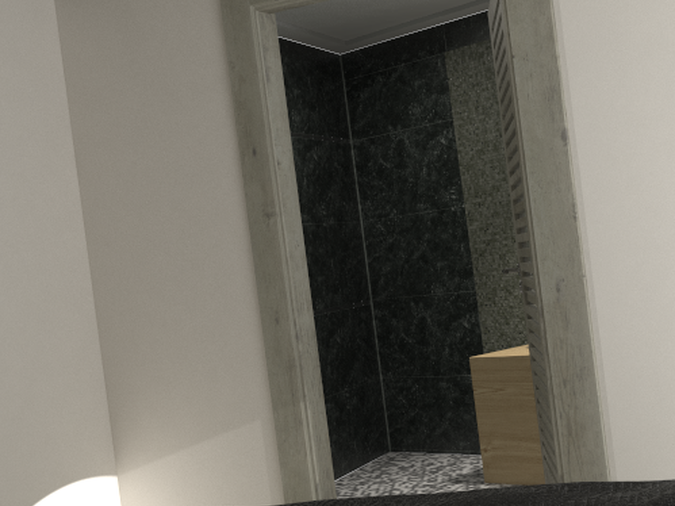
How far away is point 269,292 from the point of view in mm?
5088

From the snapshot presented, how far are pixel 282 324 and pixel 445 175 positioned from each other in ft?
9.57

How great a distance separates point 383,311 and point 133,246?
3.07 metres

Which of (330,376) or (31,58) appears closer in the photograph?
(31,58)

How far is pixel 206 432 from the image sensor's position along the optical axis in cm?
535

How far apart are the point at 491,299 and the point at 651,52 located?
350 cm

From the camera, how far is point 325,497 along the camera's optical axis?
5.05 metres

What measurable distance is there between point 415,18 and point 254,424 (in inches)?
130

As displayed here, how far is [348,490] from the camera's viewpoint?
7.20 metres

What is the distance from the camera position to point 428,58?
7.74 metres

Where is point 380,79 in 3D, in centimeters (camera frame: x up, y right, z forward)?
(117, 30, 812)

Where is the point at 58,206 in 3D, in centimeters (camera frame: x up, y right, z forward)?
(20, -118, 553)

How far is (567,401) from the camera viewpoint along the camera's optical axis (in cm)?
434

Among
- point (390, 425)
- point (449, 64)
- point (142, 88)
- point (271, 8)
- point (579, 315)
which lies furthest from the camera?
point (390, 425)

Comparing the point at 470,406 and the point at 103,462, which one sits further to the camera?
the point at 470,406

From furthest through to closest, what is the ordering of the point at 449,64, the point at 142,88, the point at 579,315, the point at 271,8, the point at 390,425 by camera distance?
the point at 390,425, the point at 449,64, the point at 142,88, the point at 271,8, the point at 579,315

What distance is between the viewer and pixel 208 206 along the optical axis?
5.26 m

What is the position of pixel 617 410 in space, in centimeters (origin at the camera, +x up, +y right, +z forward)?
(-58, 102, 425)

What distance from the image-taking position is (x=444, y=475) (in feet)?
23.6

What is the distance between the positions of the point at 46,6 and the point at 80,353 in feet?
5.06

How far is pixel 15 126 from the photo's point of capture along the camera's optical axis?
5343 mm

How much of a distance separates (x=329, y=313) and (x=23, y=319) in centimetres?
283

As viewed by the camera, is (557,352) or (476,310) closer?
(557,352)
